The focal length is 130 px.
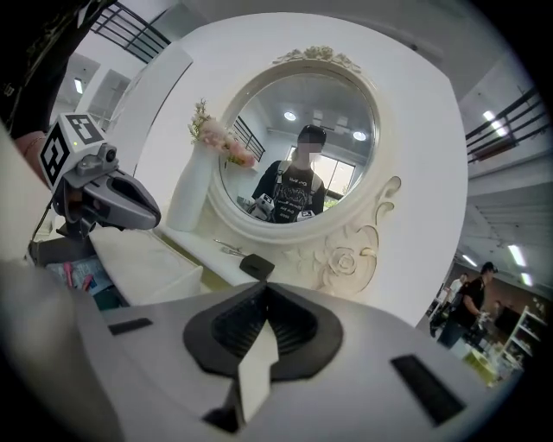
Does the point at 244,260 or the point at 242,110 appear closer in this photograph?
the point at 244,260

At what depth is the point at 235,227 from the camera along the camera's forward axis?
0.331 metres

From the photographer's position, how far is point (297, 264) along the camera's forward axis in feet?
0.985

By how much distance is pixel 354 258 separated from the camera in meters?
0.249

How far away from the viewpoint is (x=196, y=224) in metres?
0.337

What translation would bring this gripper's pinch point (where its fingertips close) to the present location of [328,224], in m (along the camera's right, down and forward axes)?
(0.128, -0.046, 0.160)

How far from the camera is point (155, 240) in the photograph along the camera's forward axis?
0.233 meters

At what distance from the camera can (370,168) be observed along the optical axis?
0.235m

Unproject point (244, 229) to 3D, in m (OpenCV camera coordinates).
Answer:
(-0.071, 0.021, 0.324)

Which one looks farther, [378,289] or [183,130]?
[183,130]

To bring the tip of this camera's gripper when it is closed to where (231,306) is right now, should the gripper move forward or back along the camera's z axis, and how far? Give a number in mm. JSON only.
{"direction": "back", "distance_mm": 41}

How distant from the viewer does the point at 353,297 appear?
0.249 meters

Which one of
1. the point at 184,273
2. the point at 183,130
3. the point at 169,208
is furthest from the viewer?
the point at 183,130

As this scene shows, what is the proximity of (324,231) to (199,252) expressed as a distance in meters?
0.276

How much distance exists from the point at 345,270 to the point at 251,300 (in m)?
0.246

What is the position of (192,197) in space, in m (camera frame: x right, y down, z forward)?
(-0.203, -0.060, 0.299)

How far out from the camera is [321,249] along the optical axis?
11.18 inches

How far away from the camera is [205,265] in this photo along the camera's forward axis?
0.787 ft

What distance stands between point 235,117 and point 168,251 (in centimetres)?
46.4

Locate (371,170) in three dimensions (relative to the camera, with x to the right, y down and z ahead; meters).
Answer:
(0.217, -0.110, 0.234)

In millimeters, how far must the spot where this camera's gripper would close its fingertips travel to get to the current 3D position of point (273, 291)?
16

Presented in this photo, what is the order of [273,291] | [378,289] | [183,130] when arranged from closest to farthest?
[273,291] → [378,289] → [183,130]

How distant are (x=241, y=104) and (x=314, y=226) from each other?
0.479 metres

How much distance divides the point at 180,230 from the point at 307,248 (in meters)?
0.323

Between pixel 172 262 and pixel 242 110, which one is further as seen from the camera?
pixel 242 110

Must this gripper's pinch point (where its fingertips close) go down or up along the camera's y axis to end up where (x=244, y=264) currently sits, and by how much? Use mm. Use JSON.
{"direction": "down", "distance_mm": 38}

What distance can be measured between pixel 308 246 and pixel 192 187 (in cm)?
31.8
